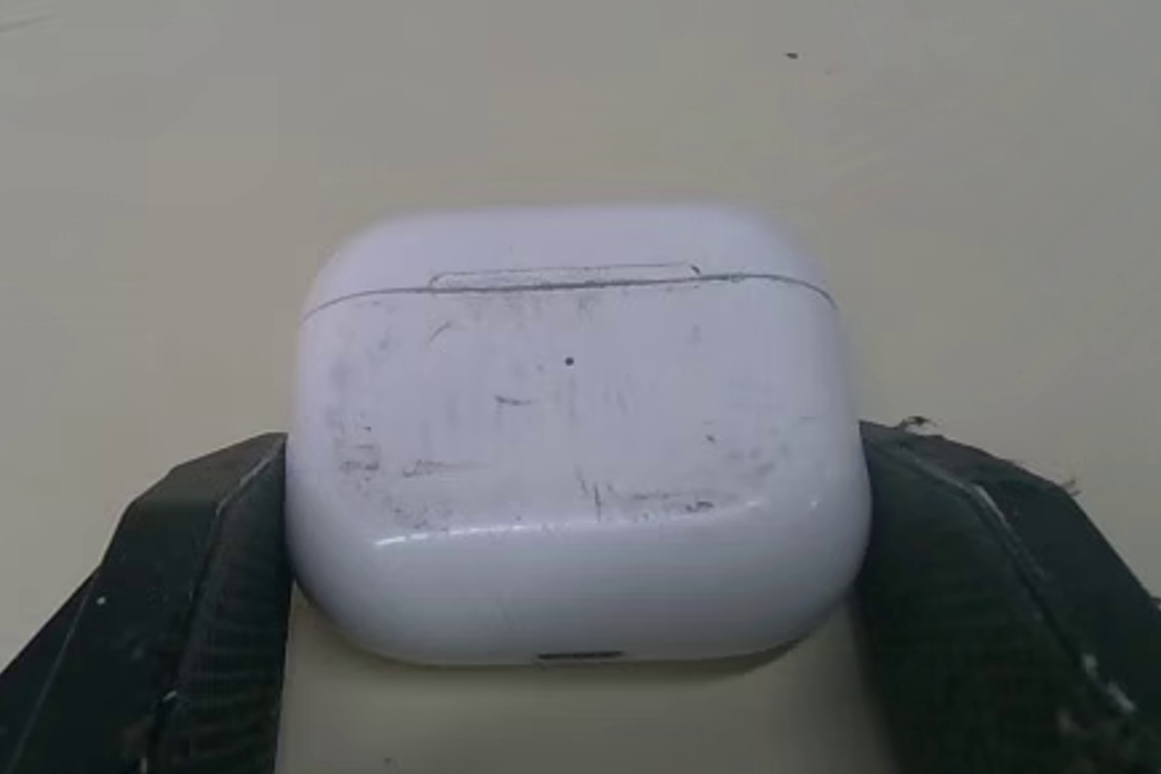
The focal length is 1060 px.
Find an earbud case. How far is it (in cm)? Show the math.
Position in the image: (575, 441)
Endpoints: (290, 443), (858, 428)
Size in pixels = √((858 − 290)² + (443 − 428)²) = 568 px
Real size ≈ 4.9 cm
Depth = focal length × real size ÷ size in pixels = 1060 × 4.9 ÷ 568 = 9.1 cm
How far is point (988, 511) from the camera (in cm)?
7.4
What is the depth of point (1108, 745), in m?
0.060
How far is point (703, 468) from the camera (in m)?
0.085
